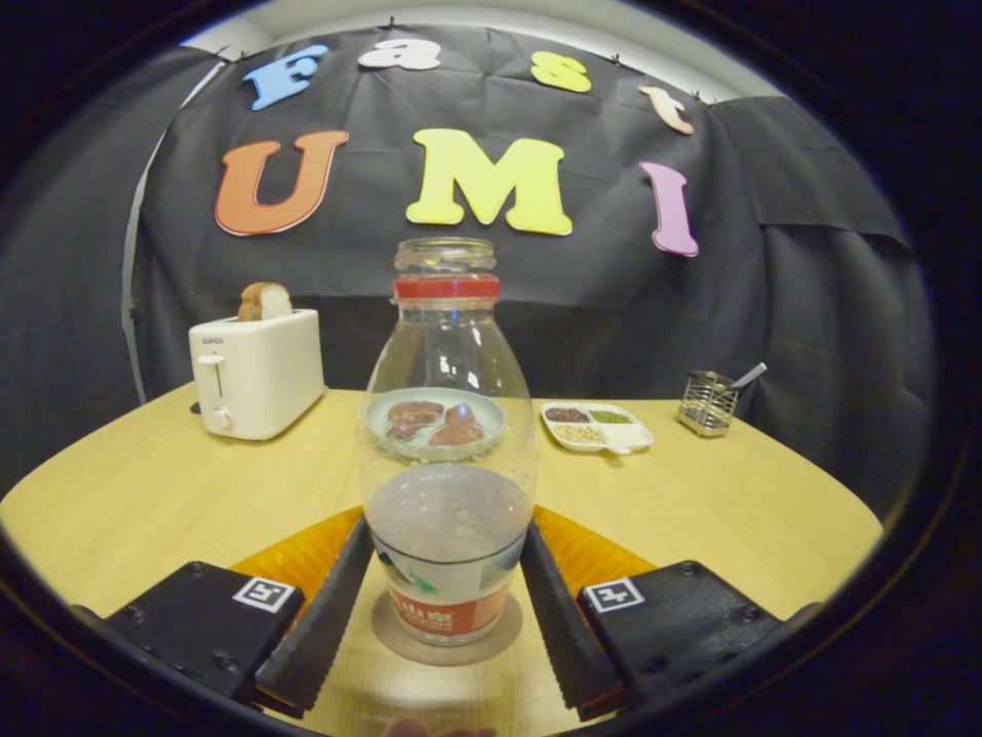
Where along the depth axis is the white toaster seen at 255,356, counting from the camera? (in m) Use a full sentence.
Relative to the camera, the white toaster seen at 255,356 sits at a depth of 0.353 m.

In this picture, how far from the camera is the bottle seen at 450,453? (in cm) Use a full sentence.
The distance between the lens and the bottle seen at 450,453 is 9.3 cm.

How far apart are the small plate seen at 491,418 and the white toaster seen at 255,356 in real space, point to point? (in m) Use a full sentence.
Going straight from the small plate seen at 491,418 to the white toaster seen at 255,356 covers 0.356 m.

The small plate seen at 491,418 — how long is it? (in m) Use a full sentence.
Measured along its longest side, the small plate seen at 491,418 is about 0.044 m.

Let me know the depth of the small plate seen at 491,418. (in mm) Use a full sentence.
The distance between the lens and the small plate seen at 491,418 is 96 mm.

